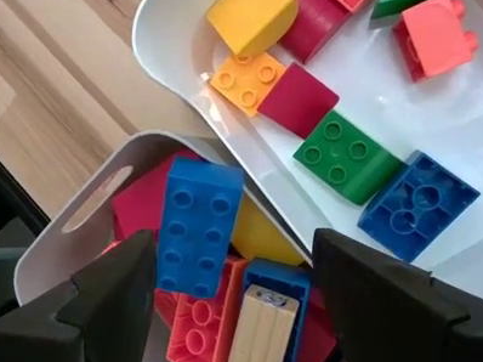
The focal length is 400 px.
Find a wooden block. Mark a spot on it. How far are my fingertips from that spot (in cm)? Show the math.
Where the fingertips would meet: at (245, 246), depth: about 10.9 cm
Wooden block: at (267, 315), depth: about 18.8 cm
Forward = object depth - fingertip depth = 18.8 - 10.9 = 7.9 cm
Right of the fingertips: about 1.8 cm
Down from the fingertips: about 4.6 cm
Total distance = sqrt(forward^2 + right^2 + down^2) = sqrt(7.9^2 + 1.8^2 + 4.6^2) = 9.3 cm
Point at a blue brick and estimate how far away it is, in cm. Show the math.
Pixel: (426, 196)
Edge pixels: (383, 244), (448, 171)
Apparent size = sqrt((448 - 383)^2 + (244 - 171)^2) = 98 px
Physical size: about 4.8 cm
Depth = focal length * physical size / apparent size = 400 * 4.8 / 98 = 19.6 cm
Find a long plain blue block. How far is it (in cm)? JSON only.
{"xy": [284, 278], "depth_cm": 19.7}
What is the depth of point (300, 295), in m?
0.196
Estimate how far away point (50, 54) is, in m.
0.282
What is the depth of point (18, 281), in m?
0.217
